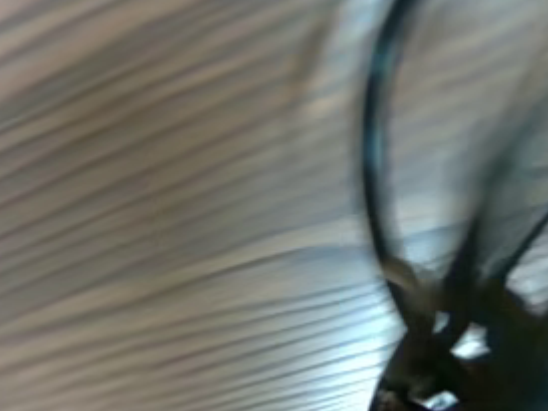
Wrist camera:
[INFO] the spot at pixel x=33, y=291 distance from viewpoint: 21.2 centimeters.
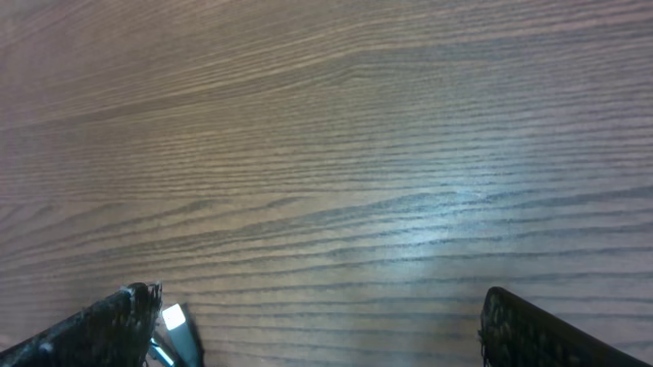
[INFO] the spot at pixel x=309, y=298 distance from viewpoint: 20.3 centimeters.
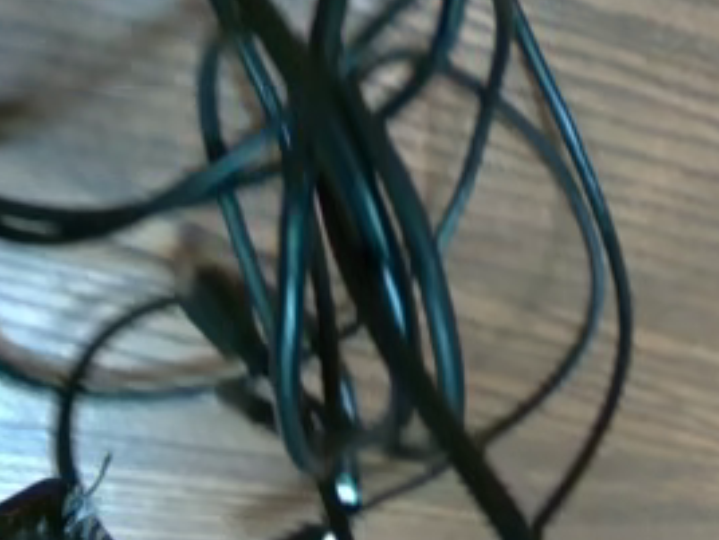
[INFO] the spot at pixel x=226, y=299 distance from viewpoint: 26.0 centimeters.
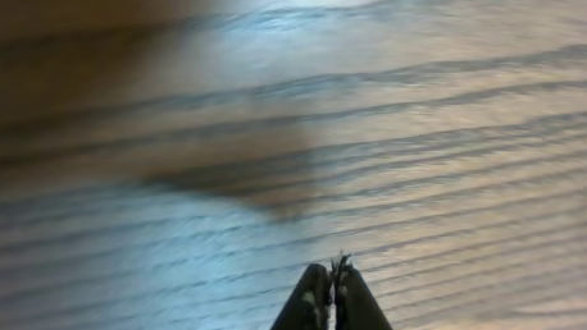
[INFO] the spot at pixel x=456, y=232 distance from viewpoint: 12.8 centimeters.
